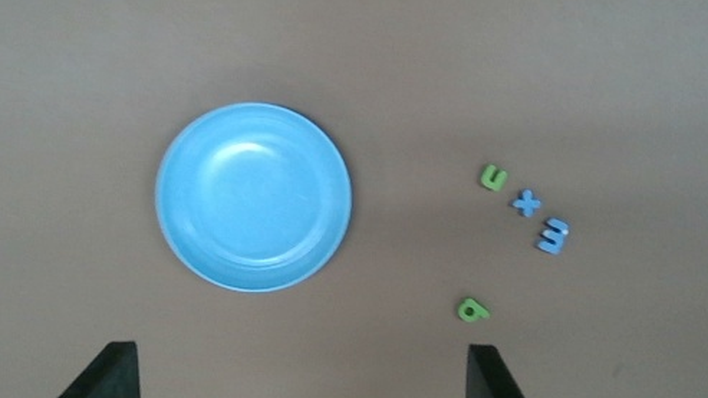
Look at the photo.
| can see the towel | no |
